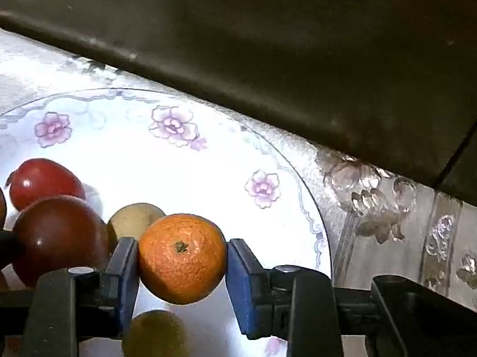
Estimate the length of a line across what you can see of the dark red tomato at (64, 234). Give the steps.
Physical size ≈ 3.2 cm
Opposite edges: (19, 247), (105, 224)
Size in pixels = √((105 - 19)² + (247 - 224)²) = 89 px
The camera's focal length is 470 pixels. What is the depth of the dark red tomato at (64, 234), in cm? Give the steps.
Depth = focal length × physical size / size in pixels = 470 × 3.2 / 89 = 16.9 cm
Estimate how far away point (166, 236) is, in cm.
13.5
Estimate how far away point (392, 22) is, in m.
0.20
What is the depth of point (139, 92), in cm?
23.9
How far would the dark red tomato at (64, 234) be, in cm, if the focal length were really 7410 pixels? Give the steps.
Depth = focal length × physical size / size in pixels = 7410 × 3.2 / 89 = 266.4 cm
